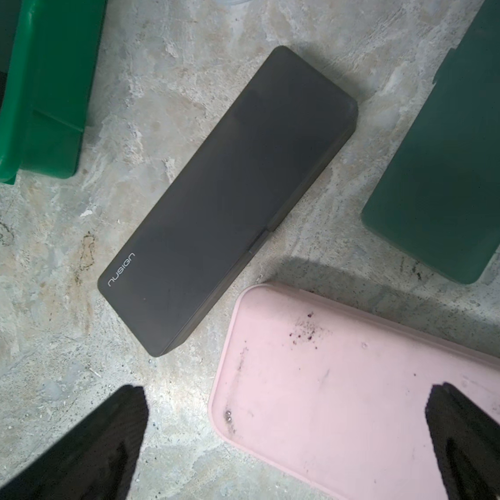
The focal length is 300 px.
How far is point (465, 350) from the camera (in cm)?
15.9
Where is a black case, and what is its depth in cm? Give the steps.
Location: (287, 125)
Opposite edges: (130, 328), (324, 77)
Span in pixels = √((324 − 130)² + (328 − 77)²) = 317 px
Physical span ≈ 19.3 cm
Depth = focal length × physical span ÷ span in pixels = 300 × 19.3 ÷ 317 = 18.3 cm
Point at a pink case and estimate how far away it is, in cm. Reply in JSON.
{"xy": [328, 375], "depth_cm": 16.0}
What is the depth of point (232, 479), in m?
0.20
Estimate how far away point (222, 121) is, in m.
0.20
